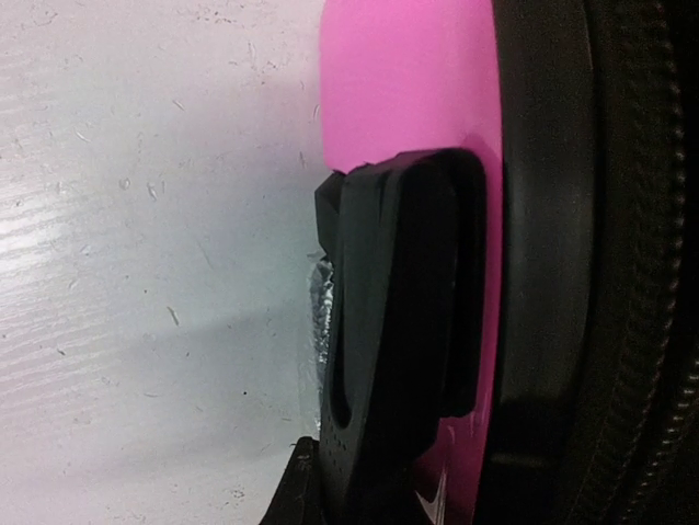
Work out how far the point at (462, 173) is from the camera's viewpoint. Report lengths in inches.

About 2.5 inches.

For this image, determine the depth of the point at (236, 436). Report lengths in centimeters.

About 13.9 centimeters.

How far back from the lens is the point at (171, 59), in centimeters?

About 10.2 centimeters.

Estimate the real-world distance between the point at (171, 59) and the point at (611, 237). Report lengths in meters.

About 0.129 meters.

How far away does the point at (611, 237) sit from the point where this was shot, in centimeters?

About 4.6 centimeters.

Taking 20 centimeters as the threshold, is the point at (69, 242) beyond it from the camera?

No.

